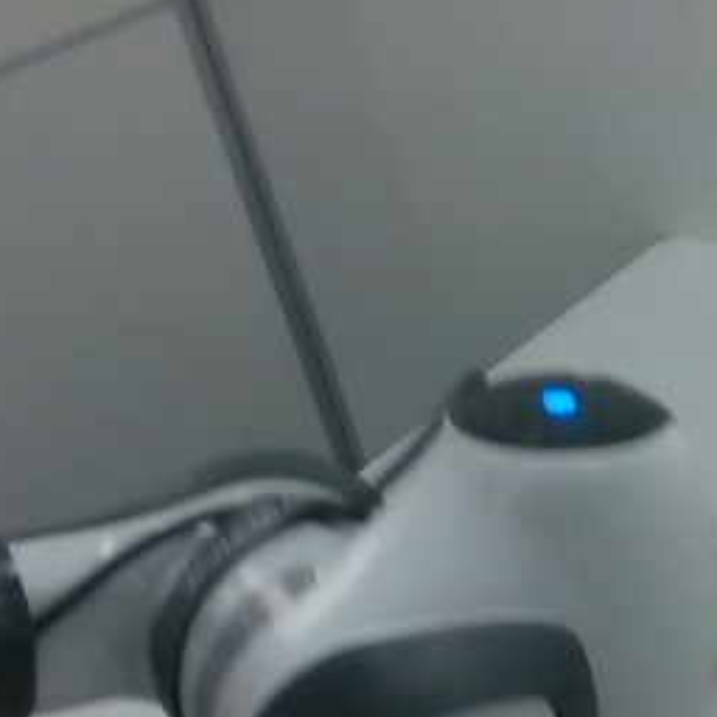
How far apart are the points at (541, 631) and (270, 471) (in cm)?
14.0
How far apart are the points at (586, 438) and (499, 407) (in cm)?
3.5
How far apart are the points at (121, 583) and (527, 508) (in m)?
0.156
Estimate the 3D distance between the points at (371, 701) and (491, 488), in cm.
7.2
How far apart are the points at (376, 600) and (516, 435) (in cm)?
6.4
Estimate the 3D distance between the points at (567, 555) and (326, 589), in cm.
7.3
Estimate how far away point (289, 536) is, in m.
0.545
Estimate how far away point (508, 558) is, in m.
0.501
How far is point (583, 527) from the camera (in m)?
0.503
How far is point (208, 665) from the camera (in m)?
0.519
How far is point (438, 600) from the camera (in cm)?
49.8
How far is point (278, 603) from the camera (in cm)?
51.2
